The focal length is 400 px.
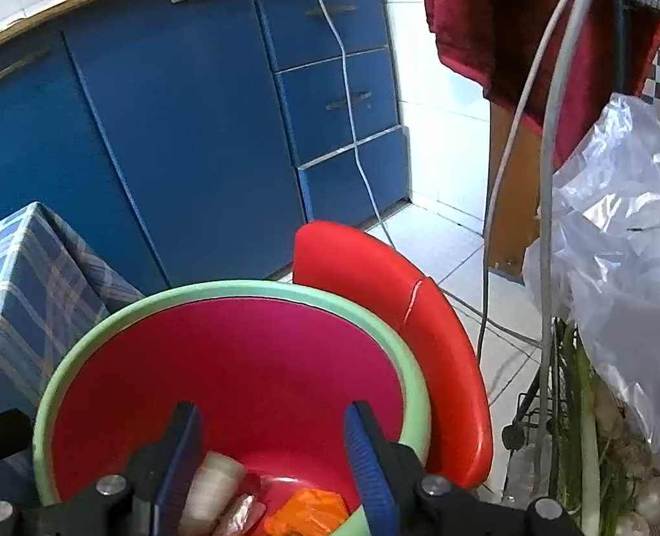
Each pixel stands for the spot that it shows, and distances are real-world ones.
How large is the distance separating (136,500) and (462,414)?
19.1 centimetres

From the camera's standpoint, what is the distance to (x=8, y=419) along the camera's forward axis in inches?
4.35

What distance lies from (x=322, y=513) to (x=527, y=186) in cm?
75.9

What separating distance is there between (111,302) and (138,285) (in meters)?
0.333

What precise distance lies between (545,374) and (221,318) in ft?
0.837

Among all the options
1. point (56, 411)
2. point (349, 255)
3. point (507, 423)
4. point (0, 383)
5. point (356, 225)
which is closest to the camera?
point (0, 383)

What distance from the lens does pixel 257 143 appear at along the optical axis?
0.829 meters

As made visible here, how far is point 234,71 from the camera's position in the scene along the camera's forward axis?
28.24 inches

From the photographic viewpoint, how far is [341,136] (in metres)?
0.980

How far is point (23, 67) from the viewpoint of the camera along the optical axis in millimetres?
442

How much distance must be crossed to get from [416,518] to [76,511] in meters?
0.070

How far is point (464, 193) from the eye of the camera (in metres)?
1.100

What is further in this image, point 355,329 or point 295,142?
point 295,142

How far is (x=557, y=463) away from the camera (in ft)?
1.045

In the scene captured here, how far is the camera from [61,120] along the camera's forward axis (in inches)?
20.93

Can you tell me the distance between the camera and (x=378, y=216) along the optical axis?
1.167m

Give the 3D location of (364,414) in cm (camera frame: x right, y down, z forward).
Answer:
(1.1, 4.1, 10.7)

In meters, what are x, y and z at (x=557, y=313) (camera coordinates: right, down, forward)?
(0.161, 0.027, 0.244)

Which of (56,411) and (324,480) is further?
(324,480)

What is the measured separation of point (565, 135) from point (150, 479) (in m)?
0.779

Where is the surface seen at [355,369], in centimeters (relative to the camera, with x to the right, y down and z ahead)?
(2.0, 7.5, 28.5)

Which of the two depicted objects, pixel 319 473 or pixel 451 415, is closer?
pixel 451 415

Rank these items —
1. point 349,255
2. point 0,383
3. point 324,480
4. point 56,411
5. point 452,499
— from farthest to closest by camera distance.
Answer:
point 324,480, point 349,255, point 56,411, point 0,383, point 452,499
